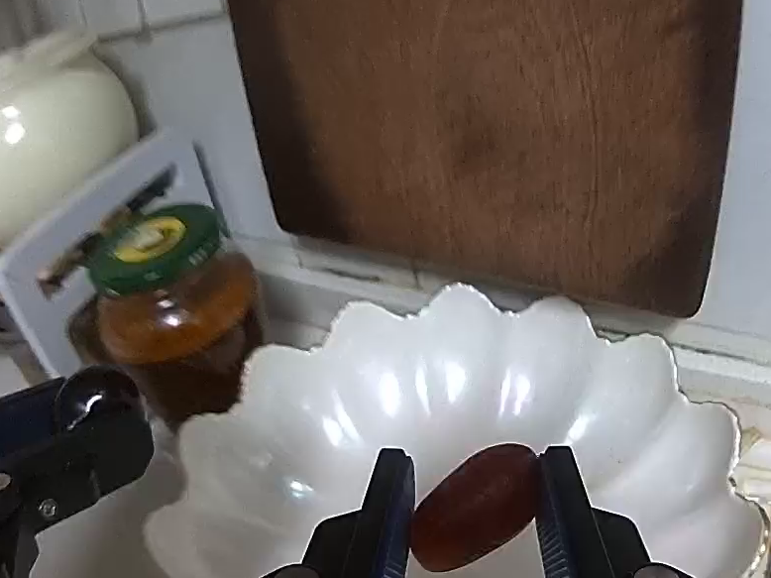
<question>What is the longest measurement of the oval reddish-brown fruit? Report lengths in cm.</question>
<answer>3.2 cm</answer>
<question>Give the depth of the oval reddish-brown fruit relative to the camera. Report lengths in cm.</question>
<answer>11.4 cm</answer>
